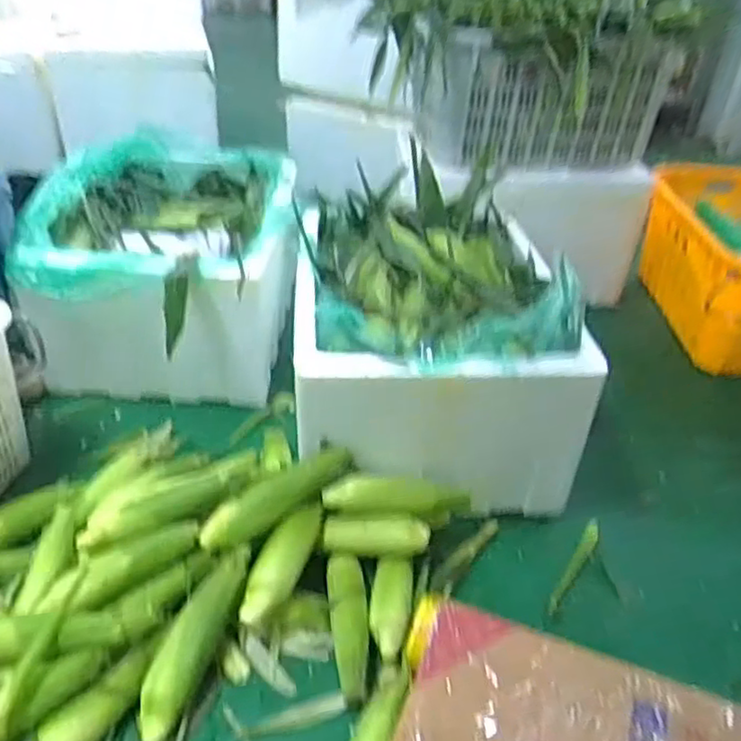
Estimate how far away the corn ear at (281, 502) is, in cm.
95.3
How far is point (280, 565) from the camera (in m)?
0.90
